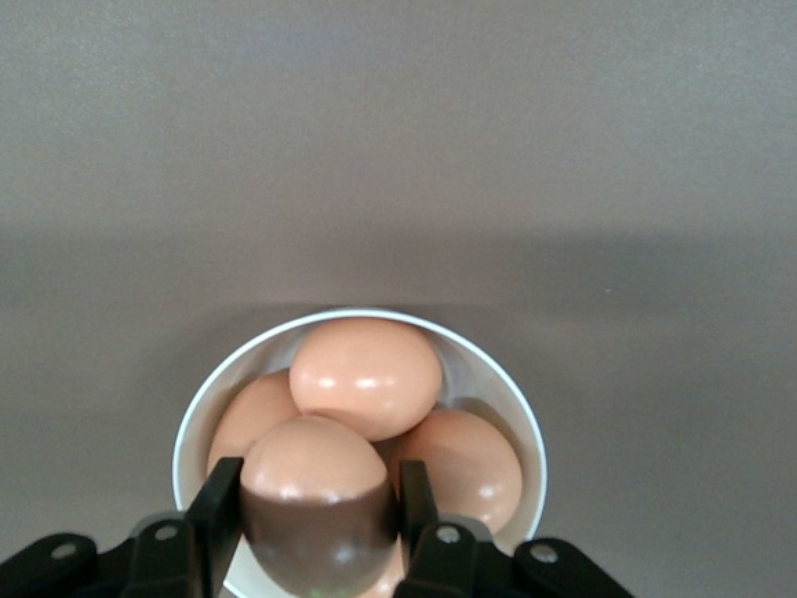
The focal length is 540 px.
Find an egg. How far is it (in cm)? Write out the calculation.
Position in the image: (366, 374)
Endpoints: (302, 344), (434, 402)
Apparent size = √((434 - 302)² + (402 - 344)²) = 144 px
Real size ≈ 4.6 cm
Depth = focal length · real size / apparent size = 540 · 4.6 / 144 = 17.2 cm
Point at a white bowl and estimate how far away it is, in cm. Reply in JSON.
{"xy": [473, 375], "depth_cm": 18.8}
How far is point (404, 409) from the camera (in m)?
0.167
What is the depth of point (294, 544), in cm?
13.0
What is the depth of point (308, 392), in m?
0.165
